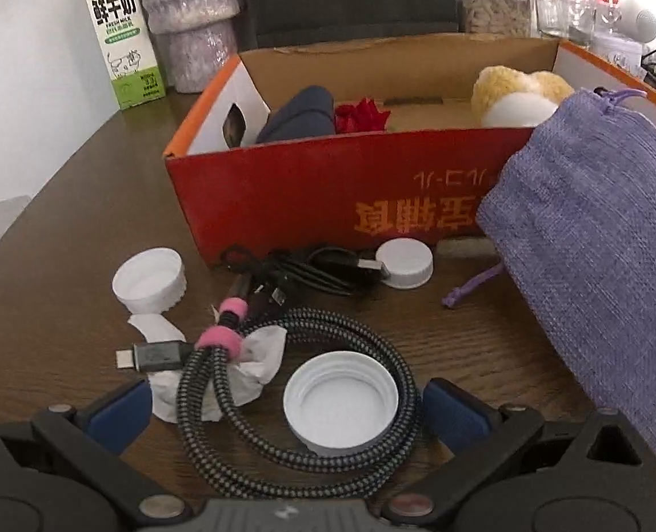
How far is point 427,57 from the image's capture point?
0.366 metres

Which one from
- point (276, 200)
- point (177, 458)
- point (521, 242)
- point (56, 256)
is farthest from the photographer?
point (56, 256)

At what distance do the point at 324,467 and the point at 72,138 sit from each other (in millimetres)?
784

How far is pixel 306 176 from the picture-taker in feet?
0.643

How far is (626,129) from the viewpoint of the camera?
0.135 metres

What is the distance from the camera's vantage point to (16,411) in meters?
0.170

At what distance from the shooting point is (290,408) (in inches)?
5.75

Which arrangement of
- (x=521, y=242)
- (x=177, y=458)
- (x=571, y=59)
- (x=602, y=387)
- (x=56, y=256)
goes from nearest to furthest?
(x=602, y=387) < (x=177, y=458) < (x=521, y=242) < (x=56, y=256) < (x=571, y=59)

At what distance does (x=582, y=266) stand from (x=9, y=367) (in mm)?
294

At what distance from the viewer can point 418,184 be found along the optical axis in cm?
20.0

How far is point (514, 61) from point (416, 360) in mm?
342

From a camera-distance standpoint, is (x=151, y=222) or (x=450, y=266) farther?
(x=151, y=222)

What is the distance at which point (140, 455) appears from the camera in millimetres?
152

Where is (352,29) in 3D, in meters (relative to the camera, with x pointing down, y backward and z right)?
(-0.295, -0.474, 0.036)

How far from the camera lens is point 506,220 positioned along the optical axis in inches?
7.25

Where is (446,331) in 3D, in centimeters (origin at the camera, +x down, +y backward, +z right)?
(3.0, -18.7, 5.4)

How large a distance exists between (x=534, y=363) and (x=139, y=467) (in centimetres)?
17.2

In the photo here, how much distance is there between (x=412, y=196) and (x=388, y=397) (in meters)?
0.101

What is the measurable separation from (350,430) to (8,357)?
20.8 centimetres

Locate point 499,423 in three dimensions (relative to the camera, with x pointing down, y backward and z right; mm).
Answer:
(38, -94, 43)

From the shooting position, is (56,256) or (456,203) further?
(56,256)

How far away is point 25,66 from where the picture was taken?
1.855 ft

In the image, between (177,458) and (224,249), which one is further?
(224,249)
